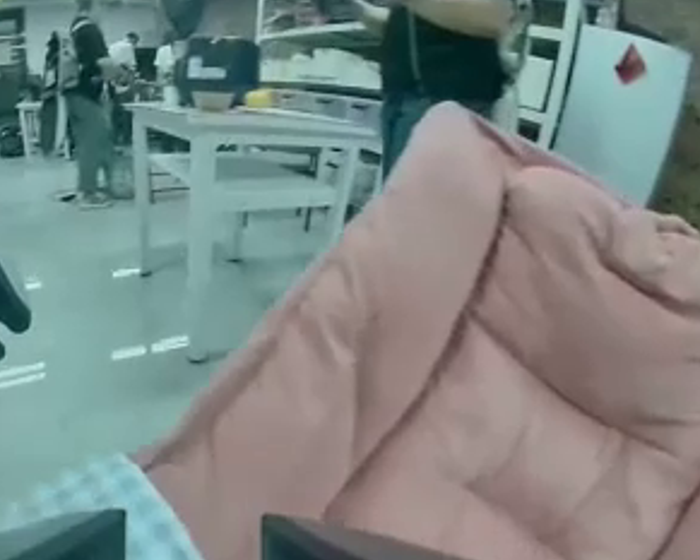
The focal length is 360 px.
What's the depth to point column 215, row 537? 21.2 centimetres
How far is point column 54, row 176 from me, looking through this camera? 269.0 centimetres
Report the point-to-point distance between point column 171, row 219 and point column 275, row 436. 227.4 centimetres
